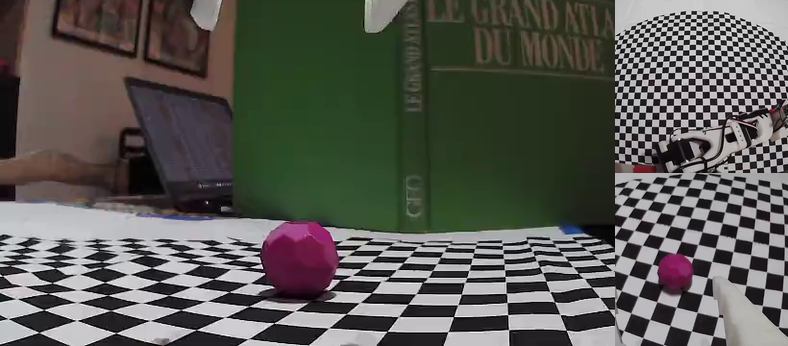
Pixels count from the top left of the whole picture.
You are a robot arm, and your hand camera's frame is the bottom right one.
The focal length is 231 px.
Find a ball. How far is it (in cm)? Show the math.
Pixel: (675, 272)
Edge pixels: (675, 254), (675, 289)
Size in the image = 289 − 254 = 35 px
Real size ≈ 3.2 cm
Depth = focal length × real size ÷ size in the image = 231 × 3.2 ÷ 35 = 21.1 cm
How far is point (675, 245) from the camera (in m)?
0.258
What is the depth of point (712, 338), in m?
0.190
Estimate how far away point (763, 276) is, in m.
0.230
